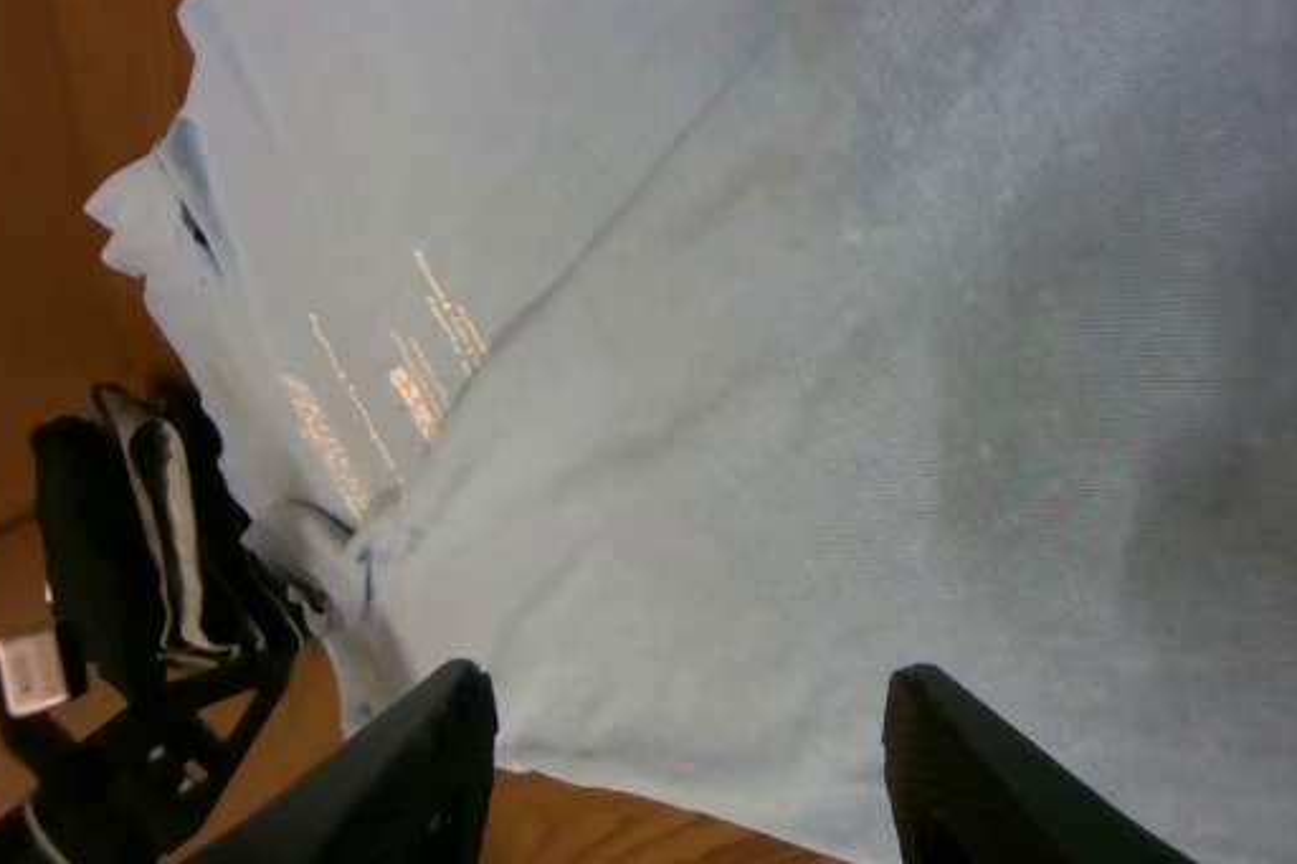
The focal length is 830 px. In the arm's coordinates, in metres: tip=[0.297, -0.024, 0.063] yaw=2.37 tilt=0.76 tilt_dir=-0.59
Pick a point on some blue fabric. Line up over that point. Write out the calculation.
Blue fabric: pixel (948, 330)
Where the gripper would land: (984, 440)
Gap right in the image ~ -0.010 m
Gap up in the image ~ 0.018 m
Image right, in the arm's axes = (cos(yaw), sin(yaw)) = (cos(2.37), sin(2.37)) = (-0.717, 0.697)
Image up, in the arm's axes = (-sin(yaw), cos(yaw)) = (-0.697, -0.717)
Move = gap right * image right + gap up * image up = -0.010 * (-0.717, 0.697) + 0.018 * (-0.697, -0.717) = (-0.005, -0.020) m
Goal = tip + move = (0.297, -0.024) + (-0.005, -0.020) = (0.292, -0.044) m
Length of the move = sqrt((-0.005)**2 + (-0.020)**2) = 0.021 m
Lined up before the move (within 0.02 m)? 0.021 >= 0.02, so no
